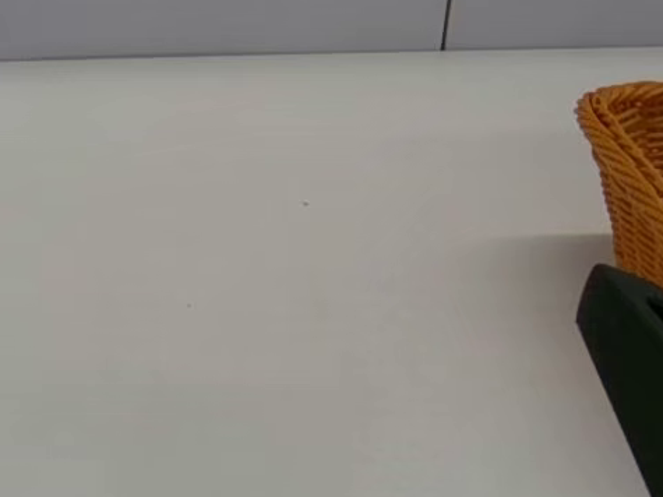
| depth to the surface at <619, 183> | 446 mm |
| camera depth of the surface at <197, 418> | 401 mm |
| the surface at <391, 286> camera distance | 493 mm |
| camera depth of the surface at <331, 80> | 710 mm |
